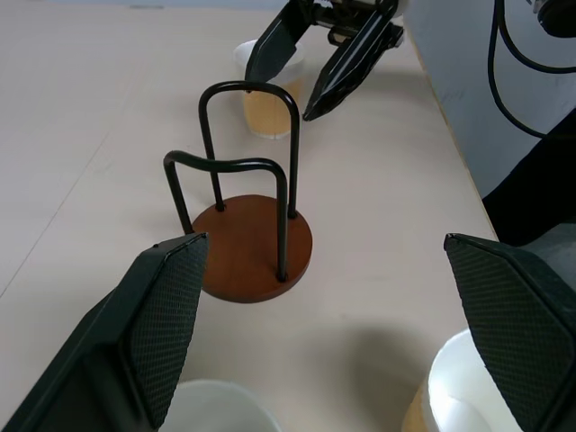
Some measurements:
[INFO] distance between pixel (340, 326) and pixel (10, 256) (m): 0.275
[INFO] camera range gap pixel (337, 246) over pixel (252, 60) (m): 0.067
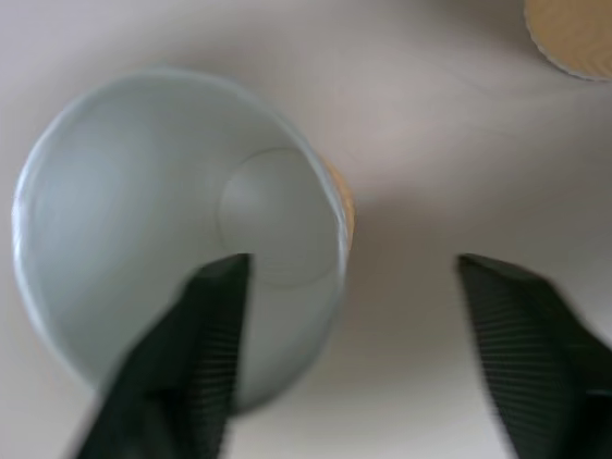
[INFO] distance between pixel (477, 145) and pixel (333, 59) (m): 0.066
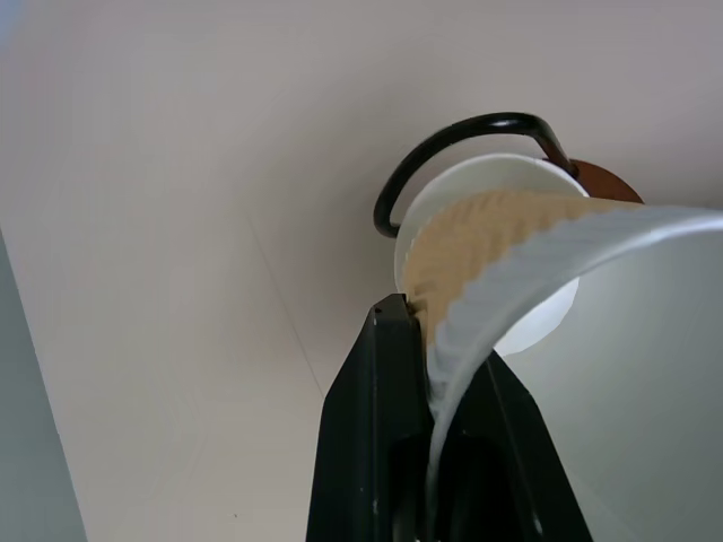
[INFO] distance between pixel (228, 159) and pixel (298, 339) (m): 0.173
